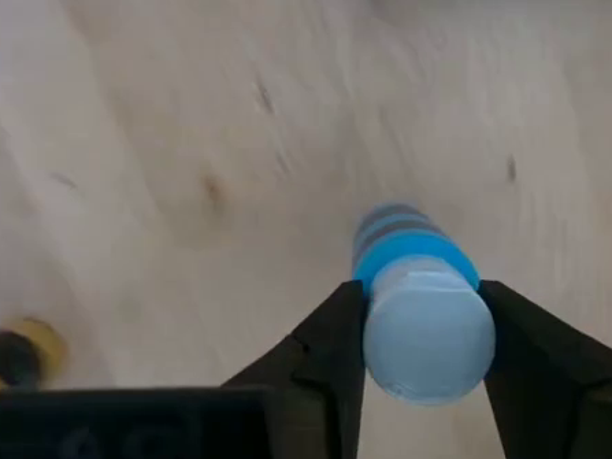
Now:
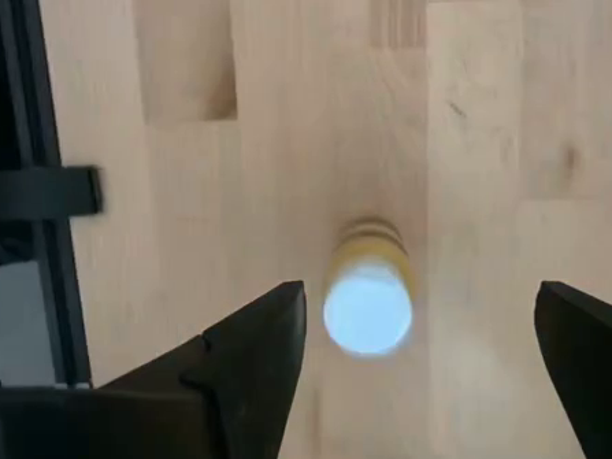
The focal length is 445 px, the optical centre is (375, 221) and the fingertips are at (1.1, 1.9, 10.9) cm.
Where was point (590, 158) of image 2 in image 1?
[237, 183]
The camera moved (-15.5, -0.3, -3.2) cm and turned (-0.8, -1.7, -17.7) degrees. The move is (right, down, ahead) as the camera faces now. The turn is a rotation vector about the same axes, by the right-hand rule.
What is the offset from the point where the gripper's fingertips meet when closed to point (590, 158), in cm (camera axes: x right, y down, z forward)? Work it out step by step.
Same point in image 1: (237, 183)
Lens distortion: small
Corrected for the turn = (237, 183) rotated by (0.8, 1.7, 17.7) degrees = (270, 139)
Shift in x = 270 − 590 = -320 px
Pixels from centre = 270 − 375 = -105 px
Depth = (focal length × move right − pixels from centre × move ahead) / shift = (445 × (-15.5) − (-105) × (-3.2)) / (-320) = (-6897.5 − 336) / (-320) = -7233.5 / (-320) = 22.6 cm
Right of the camera = (x − centre x) × depth / focal length = (590 − 375) × 22.6 / 445 = 10.9 cm
Down from the camera = (y − centre y) × depth / focal length = (158 − 221) × 22.6 / 445 = -3.2 cm
Offset = (right, down, depth) − fingertips = (10.9, -3.2, 22.6) − (1.1, 1.9, 10.9) = (9.8, -5.1, 11.7) cm
Would the fingertips close on that exact spot? no
